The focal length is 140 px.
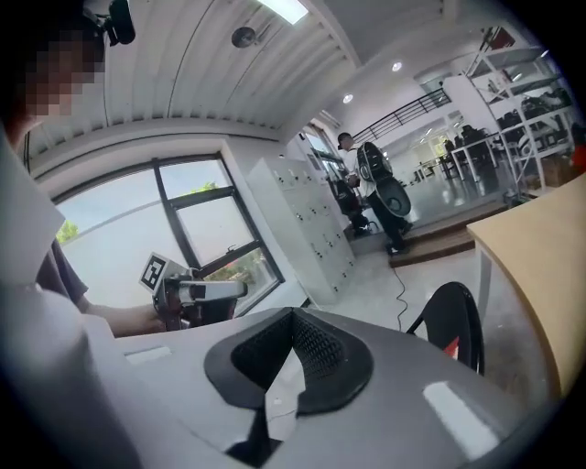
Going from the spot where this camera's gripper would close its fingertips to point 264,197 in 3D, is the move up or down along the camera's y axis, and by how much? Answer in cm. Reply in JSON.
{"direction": "up", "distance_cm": 51.3}

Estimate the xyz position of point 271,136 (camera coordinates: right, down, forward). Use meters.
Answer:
(-0.398, -1.899, 2.253)

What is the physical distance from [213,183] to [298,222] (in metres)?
1.34

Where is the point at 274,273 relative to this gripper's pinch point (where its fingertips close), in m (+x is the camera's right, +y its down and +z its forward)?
(-0.261, 0.481, 1.862)

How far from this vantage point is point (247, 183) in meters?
1.64

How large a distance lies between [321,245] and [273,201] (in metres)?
0.74

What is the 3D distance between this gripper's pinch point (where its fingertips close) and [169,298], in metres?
0.21

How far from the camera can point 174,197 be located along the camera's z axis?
51.81 inches

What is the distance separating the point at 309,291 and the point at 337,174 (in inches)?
84.84

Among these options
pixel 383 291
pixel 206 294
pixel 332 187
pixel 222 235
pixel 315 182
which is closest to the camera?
pixel 206 294

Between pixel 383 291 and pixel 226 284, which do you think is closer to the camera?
pixel 226 284

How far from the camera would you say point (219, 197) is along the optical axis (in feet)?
5.52

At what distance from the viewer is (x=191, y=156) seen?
5.036ft

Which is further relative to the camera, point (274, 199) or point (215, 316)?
point (274, 199)

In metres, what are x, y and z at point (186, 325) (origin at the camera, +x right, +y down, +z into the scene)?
(-0.172, 0.144, 0.168)

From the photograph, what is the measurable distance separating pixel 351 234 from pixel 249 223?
6.547ft

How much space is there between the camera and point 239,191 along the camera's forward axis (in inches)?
72.34

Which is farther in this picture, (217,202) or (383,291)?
(217,202)

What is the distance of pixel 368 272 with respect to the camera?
5.833 ft

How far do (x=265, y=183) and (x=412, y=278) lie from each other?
191.6 cm

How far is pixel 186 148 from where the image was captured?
4.510 ft

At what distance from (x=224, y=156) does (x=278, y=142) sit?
1237mm

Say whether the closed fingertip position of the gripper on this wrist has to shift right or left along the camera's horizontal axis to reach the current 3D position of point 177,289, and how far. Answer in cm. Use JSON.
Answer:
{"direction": "left", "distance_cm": 18.5}

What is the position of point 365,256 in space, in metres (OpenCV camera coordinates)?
(1.294, 0.340, 2.270)

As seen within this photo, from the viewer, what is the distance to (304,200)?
5.322ft

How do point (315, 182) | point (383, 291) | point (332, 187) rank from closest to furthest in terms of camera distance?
1. point (383, 291)
2. point (315, 182)
3. point (332, 187)

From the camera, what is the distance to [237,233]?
5.789 feet
